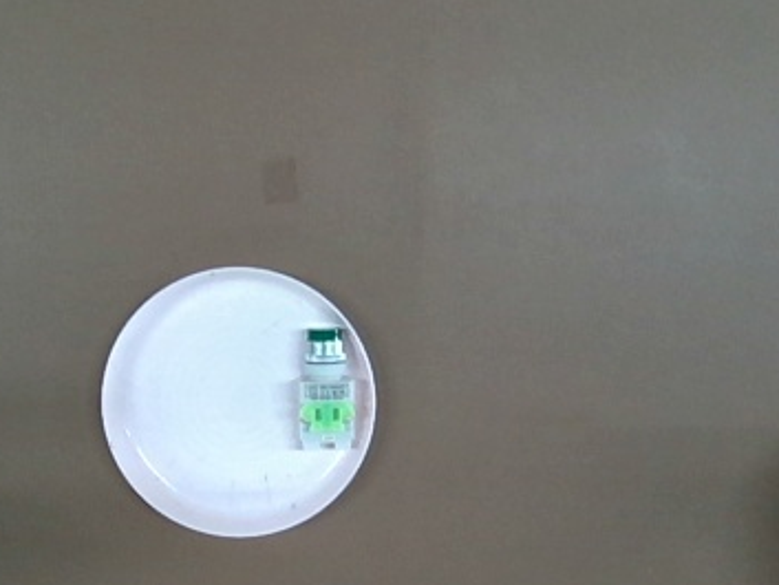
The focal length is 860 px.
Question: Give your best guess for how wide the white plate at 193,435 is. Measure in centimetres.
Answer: 18.8 centimetres wide.

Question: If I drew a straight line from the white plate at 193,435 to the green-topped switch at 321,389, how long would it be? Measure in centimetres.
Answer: About 9.9 centimetres, straight-line.

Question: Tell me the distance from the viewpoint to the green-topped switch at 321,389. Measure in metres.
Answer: Estimated at 0.568 metres.

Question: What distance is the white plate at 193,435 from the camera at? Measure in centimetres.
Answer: The white plate at 193,435 sits about 59.4 centimetres away.

